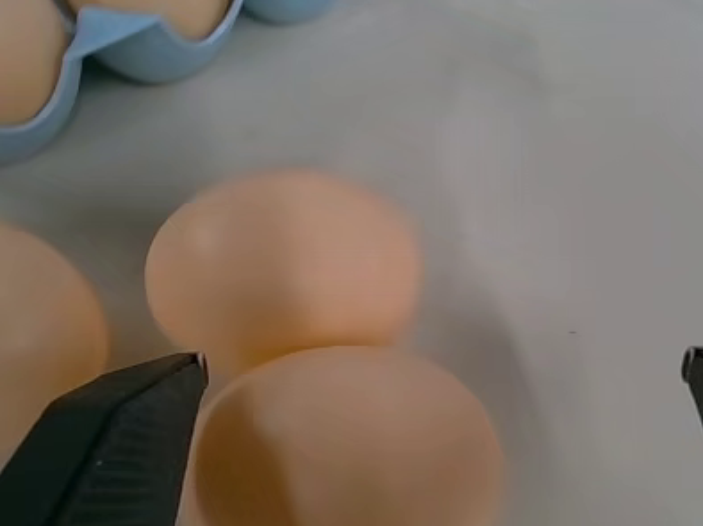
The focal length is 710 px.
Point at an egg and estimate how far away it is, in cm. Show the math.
Pixel: (284, 263)
Edges: (149, 293), (415, 241)
Apparent span = sqrt((415 - 149)**2 + (293 - 241)**2) = 271 px
True span ~ 5.2 cm
Distance = focal length * true span / apparent span = 710 * 5.2 / 271 = 13.6 cm
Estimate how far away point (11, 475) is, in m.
0.065
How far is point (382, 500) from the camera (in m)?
0.104
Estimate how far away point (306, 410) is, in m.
0.108
